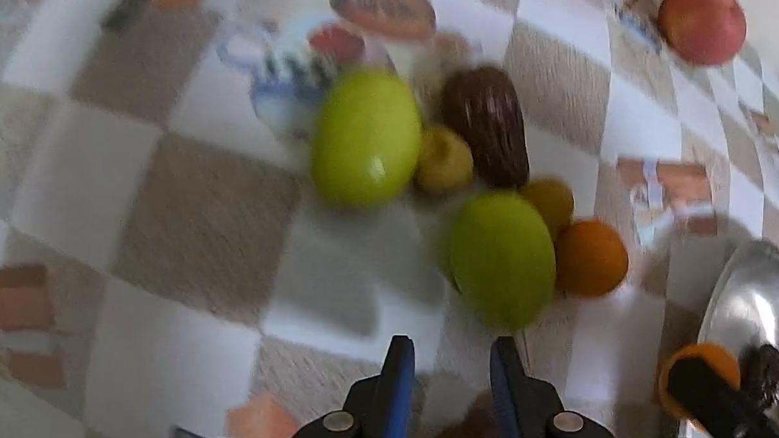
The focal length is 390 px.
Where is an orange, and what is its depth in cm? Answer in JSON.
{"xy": [592, 257], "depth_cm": 15.1}
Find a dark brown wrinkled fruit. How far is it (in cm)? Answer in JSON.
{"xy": [481, 110], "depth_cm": 14.4}
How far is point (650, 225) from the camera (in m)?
0.204
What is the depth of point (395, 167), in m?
0.124
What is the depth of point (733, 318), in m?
0.228
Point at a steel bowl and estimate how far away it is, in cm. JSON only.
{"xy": [755, 306], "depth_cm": 24.2}
